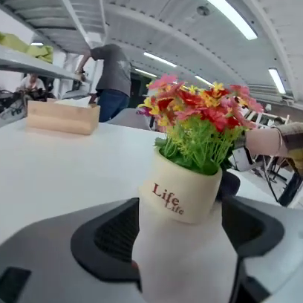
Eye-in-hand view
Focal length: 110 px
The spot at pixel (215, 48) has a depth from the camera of 1.9 m.
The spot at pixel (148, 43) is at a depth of 2.9 m.
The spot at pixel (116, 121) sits 1.1 m from the camera.
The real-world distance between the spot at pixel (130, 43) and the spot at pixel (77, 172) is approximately 4.9 m.
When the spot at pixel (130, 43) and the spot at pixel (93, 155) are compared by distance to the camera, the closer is the spot at pixel (93, 155).
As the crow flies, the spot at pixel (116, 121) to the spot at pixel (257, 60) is 3.5 m.
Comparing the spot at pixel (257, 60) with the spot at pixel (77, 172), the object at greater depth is the spot at pixel (257, 60).
